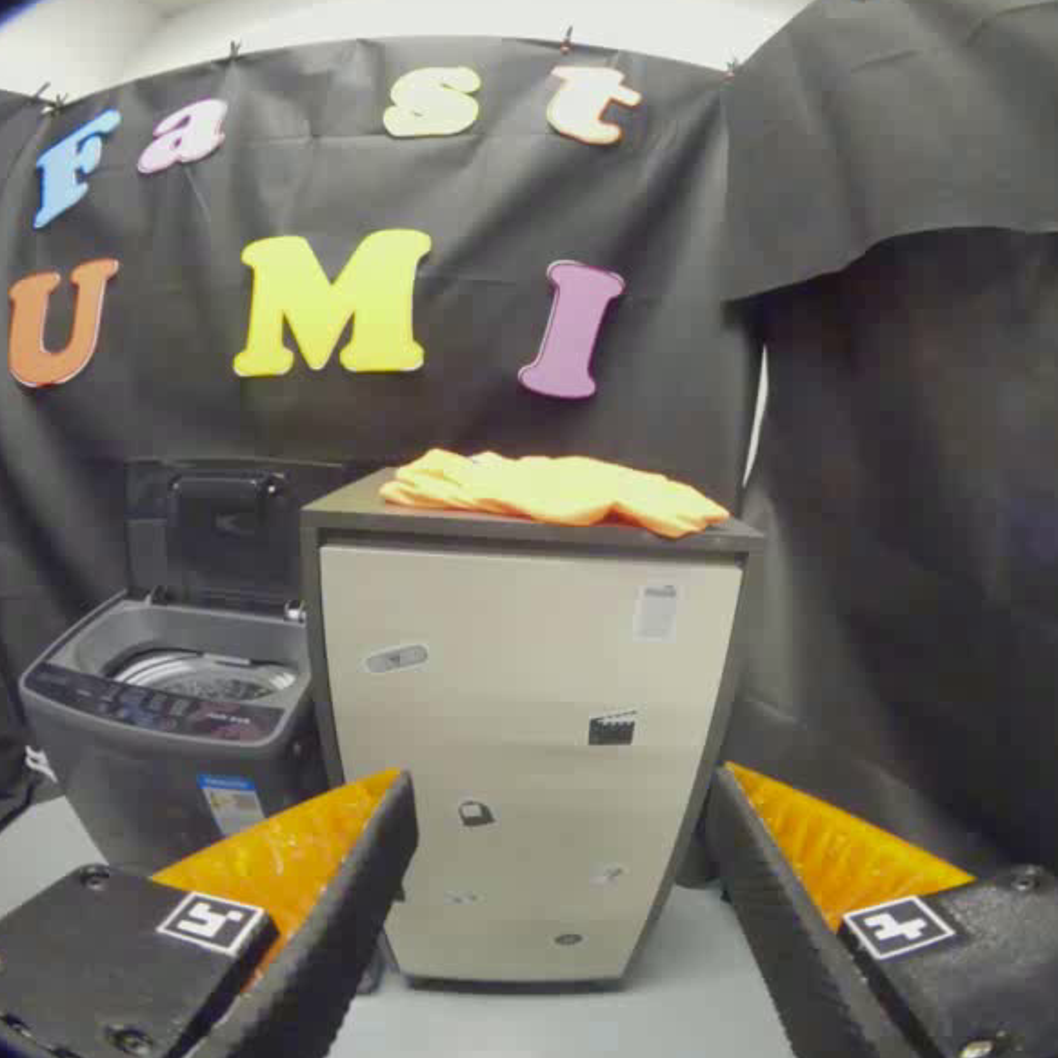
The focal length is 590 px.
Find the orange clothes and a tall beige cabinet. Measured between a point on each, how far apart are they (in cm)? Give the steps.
Orange clothes: at (553, 489), depth ≈ 49.8 cm
Tall beige cabinet: at (526, 742), depth ≈ 50.2 cm
Gap across the image ≈ 26.0 cm
Depth gap = 50.2 - 49.8 = 0.4 cm
Distance = √(gap across the image² + depth gap²) = √(26.0² + 0.4²) = 26.0 cm
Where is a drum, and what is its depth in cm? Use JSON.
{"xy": [206, 673], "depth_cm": 65.9}
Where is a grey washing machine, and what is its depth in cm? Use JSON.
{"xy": [171, 735], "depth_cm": 42.6}
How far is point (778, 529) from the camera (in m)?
0.983
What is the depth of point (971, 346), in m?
0.513
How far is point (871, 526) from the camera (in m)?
0.747
